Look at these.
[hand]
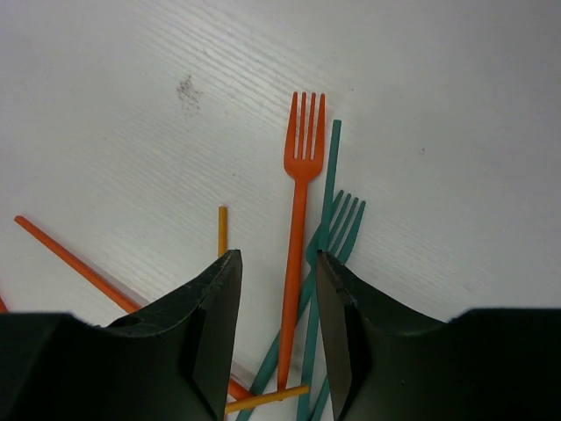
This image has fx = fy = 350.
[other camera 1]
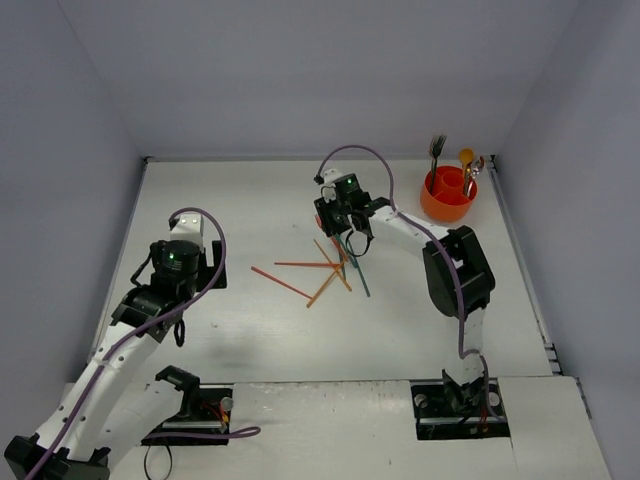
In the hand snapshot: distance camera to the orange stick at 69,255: 212 millimetres
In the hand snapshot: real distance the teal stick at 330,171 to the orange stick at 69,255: 168 millimetres
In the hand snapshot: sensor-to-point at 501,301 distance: 203 millimetres
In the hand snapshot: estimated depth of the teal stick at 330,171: 201 millimetres
